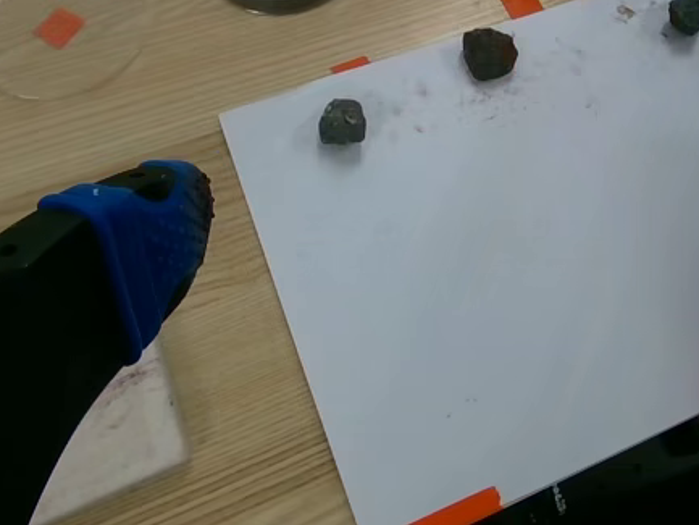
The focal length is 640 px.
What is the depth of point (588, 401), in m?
0.263
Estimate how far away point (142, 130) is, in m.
0.308
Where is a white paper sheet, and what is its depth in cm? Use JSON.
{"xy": [509, 309], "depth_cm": 27.8}
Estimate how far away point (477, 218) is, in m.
0.295
